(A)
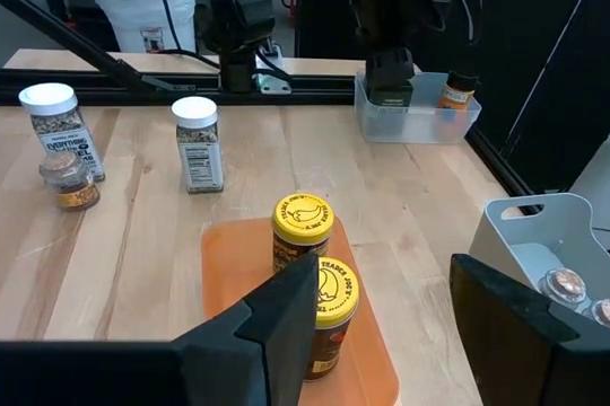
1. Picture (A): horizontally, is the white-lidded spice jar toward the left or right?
left
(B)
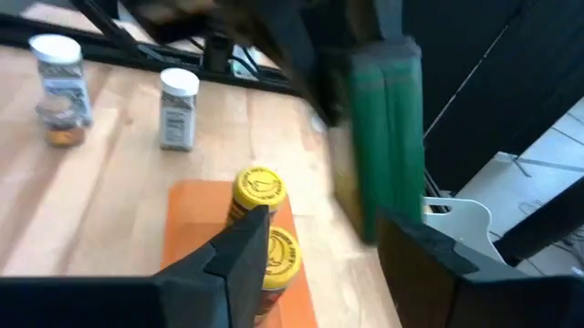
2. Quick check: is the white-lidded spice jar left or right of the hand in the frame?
left
